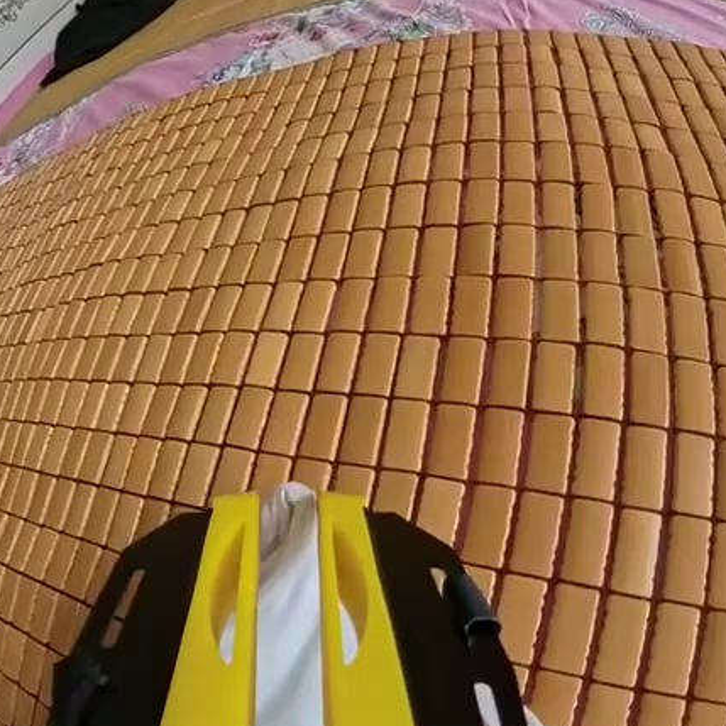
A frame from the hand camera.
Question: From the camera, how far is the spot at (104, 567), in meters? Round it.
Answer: 0.27 m

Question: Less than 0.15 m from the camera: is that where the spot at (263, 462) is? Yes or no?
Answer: no

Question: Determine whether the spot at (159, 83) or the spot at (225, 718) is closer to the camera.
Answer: the spot at (225, 718)

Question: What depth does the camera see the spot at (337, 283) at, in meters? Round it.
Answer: 0.34 m

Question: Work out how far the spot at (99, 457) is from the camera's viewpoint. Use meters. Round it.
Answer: 0.32 m

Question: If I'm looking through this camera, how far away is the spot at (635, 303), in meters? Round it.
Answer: 0.26 m

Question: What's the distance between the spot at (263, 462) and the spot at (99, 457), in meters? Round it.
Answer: 0.15 m

